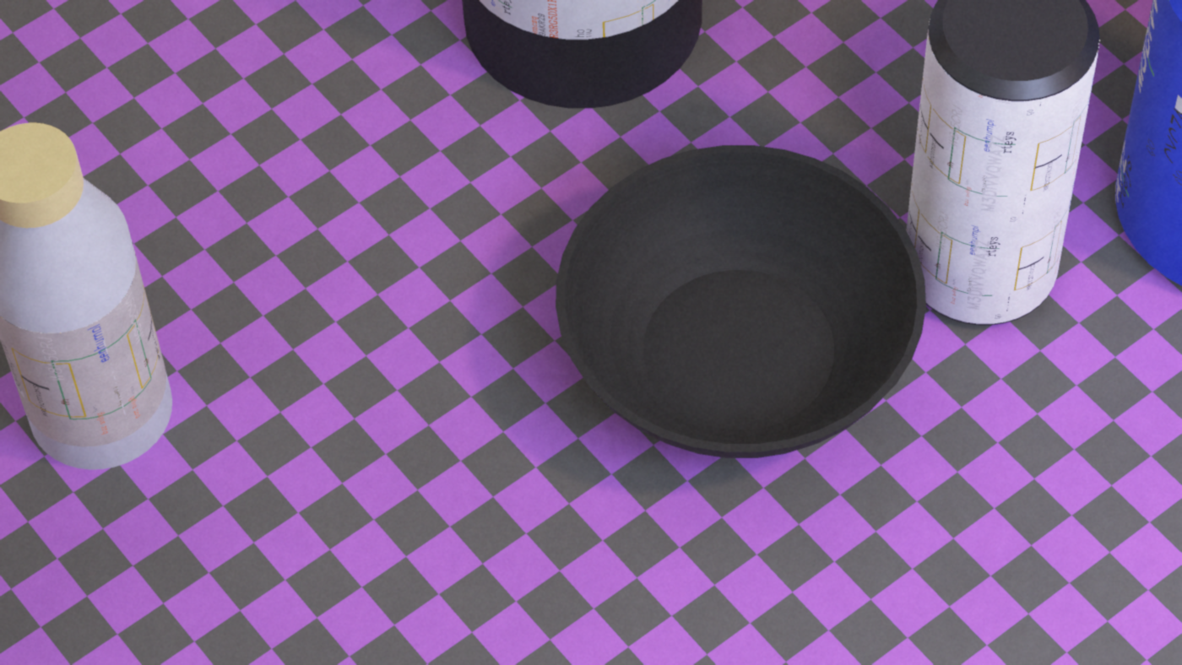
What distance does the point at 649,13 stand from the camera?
106.9 cm

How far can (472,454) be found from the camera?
40.30 inches

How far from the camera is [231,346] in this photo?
1.050 m

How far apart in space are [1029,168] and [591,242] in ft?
0.507

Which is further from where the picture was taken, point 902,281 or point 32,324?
point 902,281

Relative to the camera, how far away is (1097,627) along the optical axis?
0.982m

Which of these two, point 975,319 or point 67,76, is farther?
point 67,76

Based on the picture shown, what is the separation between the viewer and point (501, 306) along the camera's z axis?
105.6cm

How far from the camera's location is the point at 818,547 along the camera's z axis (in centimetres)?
100.1

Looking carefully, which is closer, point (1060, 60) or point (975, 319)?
point (1060, 60)

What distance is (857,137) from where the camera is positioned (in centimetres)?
109.2

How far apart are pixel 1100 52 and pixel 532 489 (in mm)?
273

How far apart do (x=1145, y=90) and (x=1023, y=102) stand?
3.21 inches

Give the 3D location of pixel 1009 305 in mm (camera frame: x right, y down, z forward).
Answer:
(141, -9, 1033)

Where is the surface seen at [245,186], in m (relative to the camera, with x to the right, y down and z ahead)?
(-0.123, -0.052, 1.087)

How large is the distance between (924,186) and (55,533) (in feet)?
1.012

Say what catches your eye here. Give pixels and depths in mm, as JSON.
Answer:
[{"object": "bottle", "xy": [74, 308], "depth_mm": 946}, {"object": "bowl", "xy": [740, 300], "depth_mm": 1050}]

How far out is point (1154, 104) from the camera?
99.6 centimetres
